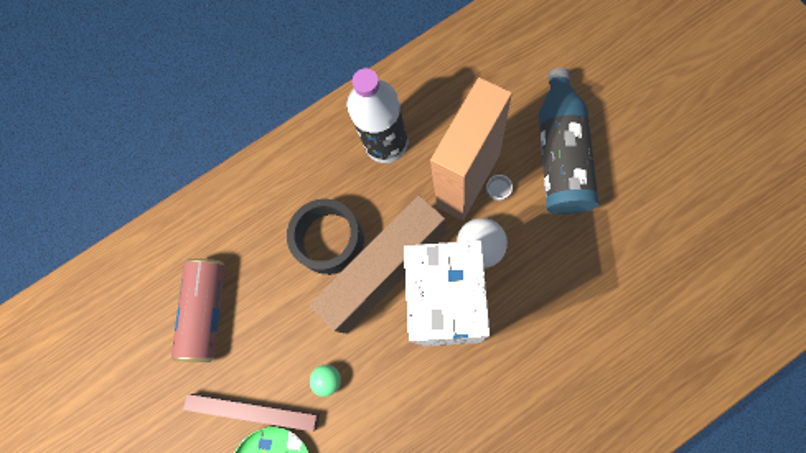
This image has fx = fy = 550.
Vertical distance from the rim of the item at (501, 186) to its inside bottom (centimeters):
1.3 centimeters
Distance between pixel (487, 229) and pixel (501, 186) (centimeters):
10.2 centimeters
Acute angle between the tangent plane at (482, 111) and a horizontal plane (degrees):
0°
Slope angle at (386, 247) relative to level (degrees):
0°
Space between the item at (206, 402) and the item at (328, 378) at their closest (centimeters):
2.4 centimeters
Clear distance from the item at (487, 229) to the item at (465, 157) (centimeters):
1.2 centimeters
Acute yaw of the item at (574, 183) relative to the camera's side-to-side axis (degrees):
89°
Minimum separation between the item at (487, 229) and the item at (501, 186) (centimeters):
4.0 centimeters
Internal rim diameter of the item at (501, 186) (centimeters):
3.2 centimeters
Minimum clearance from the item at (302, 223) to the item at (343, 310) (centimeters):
1.7 centimeters
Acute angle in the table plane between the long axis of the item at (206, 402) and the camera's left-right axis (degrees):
9°
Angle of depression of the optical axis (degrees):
75°
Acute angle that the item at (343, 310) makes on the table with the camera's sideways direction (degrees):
45°
